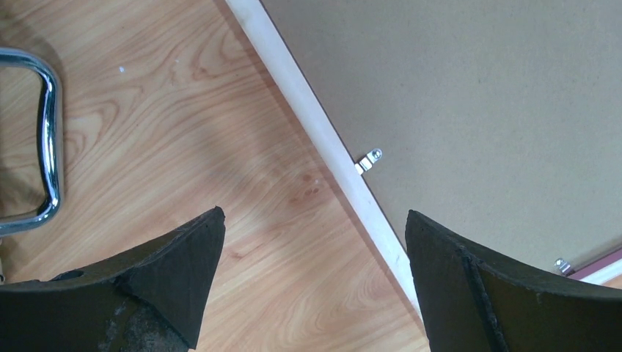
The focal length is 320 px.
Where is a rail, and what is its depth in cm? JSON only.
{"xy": [323, 132], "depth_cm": 20.6}
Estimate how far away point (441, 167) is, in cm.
22.4
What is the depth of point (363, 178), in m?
0.221
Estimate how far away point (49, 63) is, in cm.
17.6
